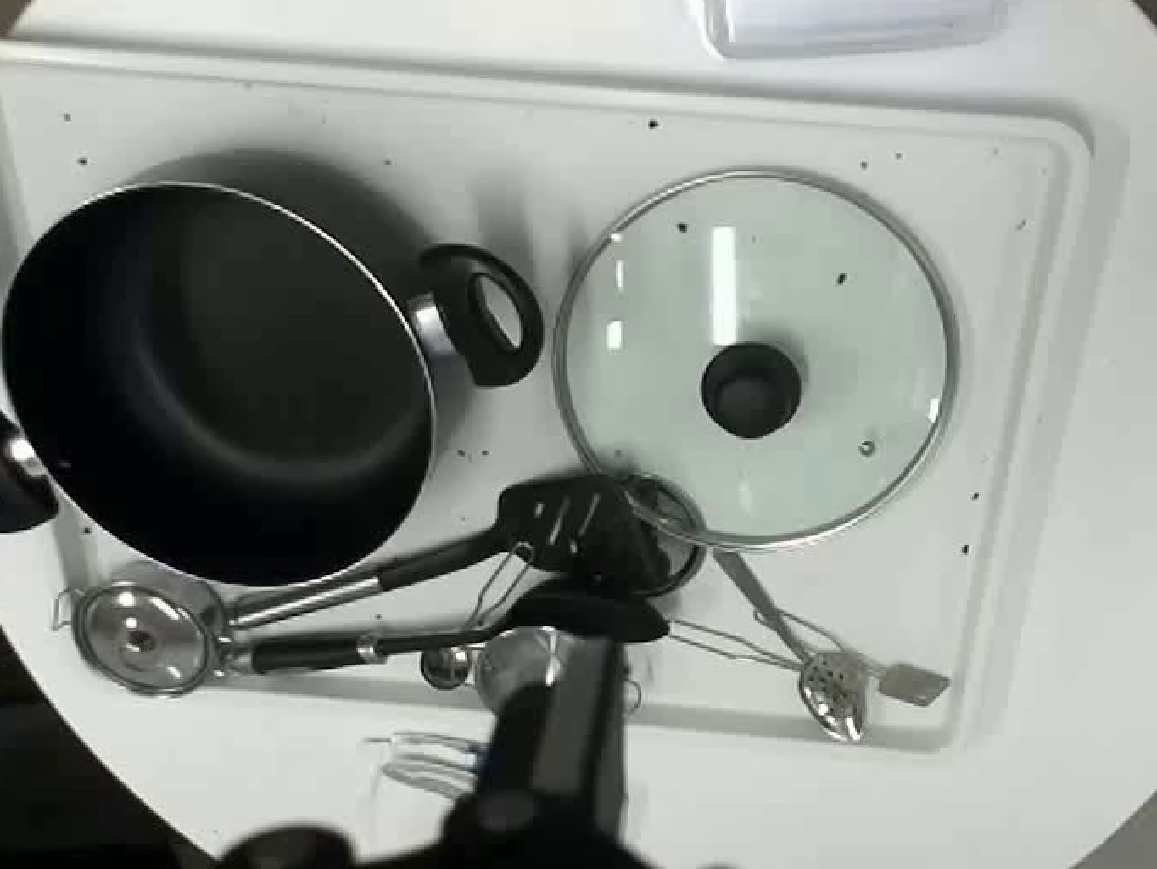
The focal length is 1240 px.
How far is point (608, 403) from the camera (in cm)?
78.9
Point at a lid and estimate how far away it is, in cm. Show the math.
Location: (757, 330)
Edges: (613, 228), (900, 487)
Span in pixels = √((900 - 613)² + (487 - 228)²) = 387 px
Real span ≈ 24.1 cm
Distance = focal length · real span / span in pixels = 1240 · 24.1 / 387 = 77.2 cm
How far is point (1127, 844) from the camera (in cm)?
157.2
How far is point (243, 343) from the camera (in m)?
0.789
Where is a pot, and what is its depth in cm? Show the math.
Location: (236, 330)
Edges: (151, 558), (335, 180)
Span in pixels = √((335 - 151)² + (558 - 180)²) = 420 px
Real span ≈ 25.8 cm
Distance = focal length · real span / span in pixels = 1240 · 25.8 / 420 = 76.2 cm
